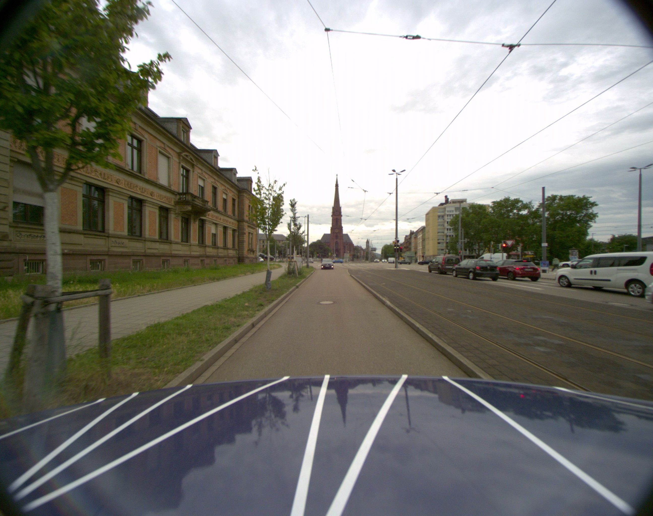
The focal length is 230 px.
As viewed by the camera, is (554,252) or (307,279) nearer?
(307,279)

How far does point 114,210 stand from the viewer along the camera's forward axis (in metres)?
13.7

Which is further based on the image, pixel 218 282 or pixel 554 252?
pixel 554 252

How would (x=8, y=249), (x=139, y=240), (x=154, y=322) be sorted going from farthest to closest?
(x=139, y=240) → (x=8, y=249) → (x=154, y=322)

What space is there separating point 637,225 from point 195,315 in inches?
2118

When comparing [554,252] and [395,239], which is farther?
[554,252]

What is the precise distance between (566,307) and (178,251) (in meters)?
23.6

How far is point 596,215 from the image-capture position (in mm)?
56359

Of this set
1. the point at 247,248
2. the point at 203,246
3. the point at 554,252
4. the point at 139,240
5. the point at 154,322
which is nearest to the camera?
the point at 154,322

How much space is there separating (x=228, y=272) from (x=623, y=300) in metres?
21.5

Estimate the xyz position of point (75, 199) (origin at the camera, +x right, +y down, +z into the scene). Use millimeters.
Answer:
(-12719, -3076, 11557)

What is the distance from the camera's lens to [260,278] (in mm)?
16639

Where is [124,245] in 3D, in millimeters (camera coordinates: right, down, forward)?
(-12591, -949, 14172)

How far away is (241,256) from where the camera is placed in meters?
32.0

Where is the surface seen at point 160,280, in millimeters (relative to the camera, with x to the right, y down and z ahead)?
(-8523, 991, 11668)

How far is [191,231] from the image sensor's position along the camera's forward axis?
22.0 meters

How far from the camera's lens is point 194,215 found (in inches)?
845

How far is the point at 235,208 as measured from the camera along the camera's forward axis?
3130 centimetres

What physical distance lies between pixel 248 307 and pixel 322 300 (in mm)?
2797

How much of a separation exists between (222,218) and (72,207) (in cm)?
1583

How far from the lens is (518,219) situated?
62.1m

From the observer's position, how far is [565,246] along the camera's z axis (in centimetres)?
6024

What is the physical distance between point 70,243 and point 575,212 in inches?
3403
